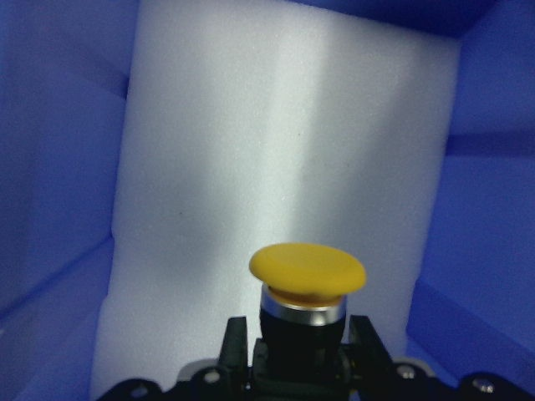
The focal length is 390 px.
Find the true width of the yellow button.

4.0 centimeters

